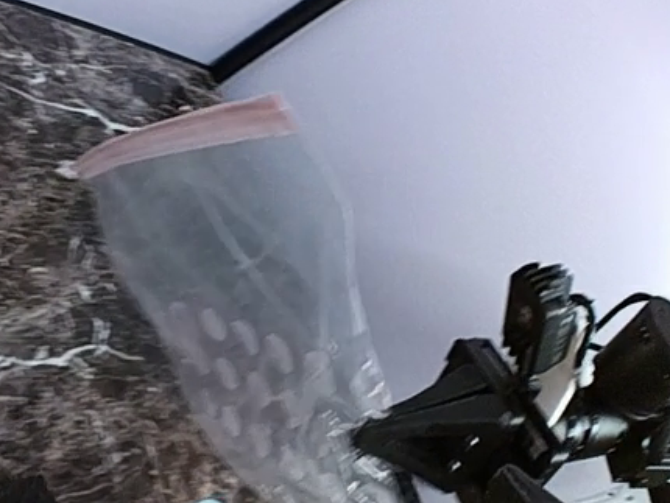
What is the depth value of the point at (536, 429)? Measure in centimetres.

Approximately 26.7 centimetres.

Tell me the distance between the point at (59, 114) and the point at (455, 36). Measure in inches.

Approximately 22.0 inches.

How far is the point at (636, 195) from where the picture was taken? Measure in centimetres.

Approximately 65.6 centimetres.

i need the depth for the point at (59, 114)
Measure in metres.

Approximately 0.455 metres.

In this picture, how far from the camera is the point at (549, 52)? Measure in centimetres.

Approximately 68.7 centimetres.

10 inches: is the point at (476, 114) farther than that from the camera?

Yes.

